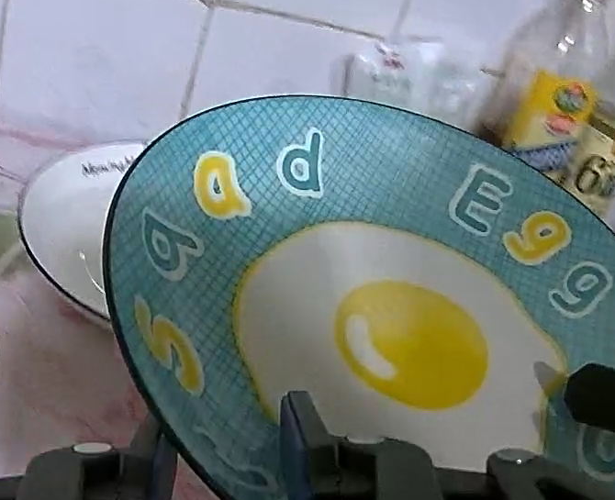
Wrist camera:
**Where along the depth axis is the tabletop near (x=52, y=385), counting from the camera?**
31.5 centimetres

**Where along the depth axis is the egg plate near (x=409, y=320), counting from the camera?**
21.7 centimetres

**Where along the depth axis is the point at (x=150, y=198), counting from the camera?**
18.9 centimetres

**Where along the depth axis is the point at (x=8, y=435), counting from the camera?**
28.2 centimetres

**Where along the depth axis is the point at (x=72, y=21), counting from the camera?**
46.3 centimetres

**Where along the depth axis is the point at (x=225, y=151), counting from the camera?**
22.2 centimetres

